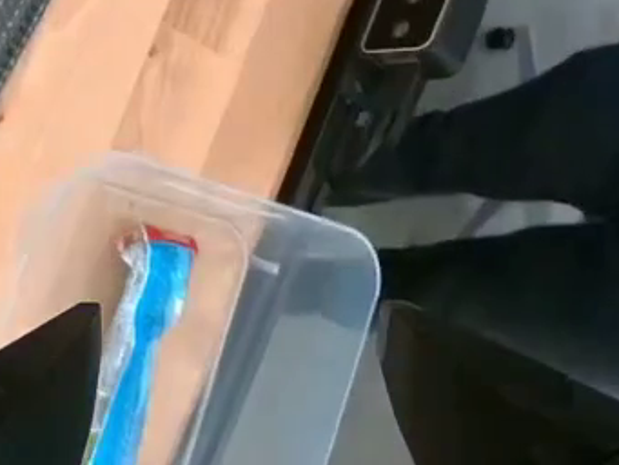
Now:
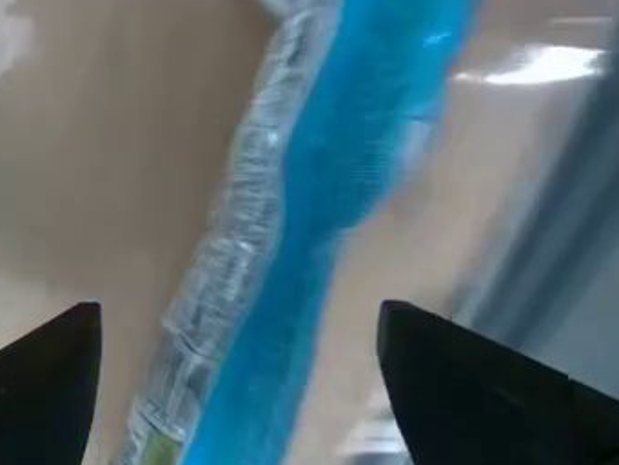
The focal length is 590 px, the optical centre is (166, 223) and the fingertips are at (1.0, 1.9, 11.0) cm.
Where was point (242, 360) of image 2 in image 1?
[123, 393]
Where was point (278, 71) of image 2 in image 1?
[126, 289]
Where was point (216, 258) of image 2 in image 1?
[111, 351]
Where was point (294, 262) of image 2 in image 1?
[139, 352]
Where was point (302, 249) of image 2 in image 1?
[142, 347]
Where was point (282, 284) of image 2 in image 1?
[135, 360]
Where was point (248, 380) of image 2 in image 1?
[124, 402]
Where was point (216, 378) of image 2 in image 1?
[113, 402]
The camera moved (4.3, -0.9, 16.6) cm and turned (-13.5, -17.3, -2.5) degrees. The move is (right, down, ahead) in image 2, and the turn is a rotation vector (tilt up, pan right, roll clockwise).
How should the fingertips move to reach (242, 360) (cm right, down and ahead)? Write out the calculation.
Match in image 1: (123, 393)
Lens distortion: small
Without the rotation = (123, 393) rotated by (13.5, 17.3, 2.5) degrees = (298, 253)
Disparity in y = 253 - 360 = -107 px
Pixels from centre = 253 - 223 = 30 px
Depth = (focal length * move down - pixels from centre * move ahead) / disparity = (590 * (-0.9) - 30 * 16.6) / (-107) = (-531 - 498) / (-107) = -1029 / (-107) = 9.6 cm
Right of the camera = (x - centre x) * depth / focal length = (242 - 166) * 9.6 / 590 = 1.2 cm
Down from the camera = (y - centre y) * depth / focal length = (360 - 223) * 9.6 / 590 = 2.2 cm
From the fingertips = (right, down, depth) - fingertips = (1.2, 2.2, 9.6) - (1.0, 1.9, 11.0) = (0.2, 0.3, -1.4) cm
Would the fingertips close on that exact spot? yes
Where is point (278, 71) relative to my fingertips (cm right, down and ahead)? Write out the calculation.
Match in image 1: (126, 289)
Lens distortion: small
Without the rotation = (126, 289) rotated by (13.5, 17.3, 2.5) degrees = (308, 150)
Disparity in y = 150 - 71 = 79 px
Pixels from centre = 150 - 223 = -73 px
Depth = (focal length * move down - pixels from centre * move ahead) / disparity = (590 * (-0.9) - (-73) * 16.6) / 79 = (-531 - (-1211.8)) / 79 = 680.8 / 79 = 8.6 cm
Right of the camera = (x - centre x) * depth / focal length = (278 - 166) * 8.6 / 590 = 1.6 cm
Down from the camera = (y - centre y) * depth / focal length = (71 - 223) * 8.6 / 590 = -2.2 cm
From the fingertips = (right, down, depth) - fingertips = (1.6, -2.2, 8.6) - (1.0, 1.9, 11.0) = (0.6, -4.1, -2.4) cm
Would the fingertips close on that exact spot? no
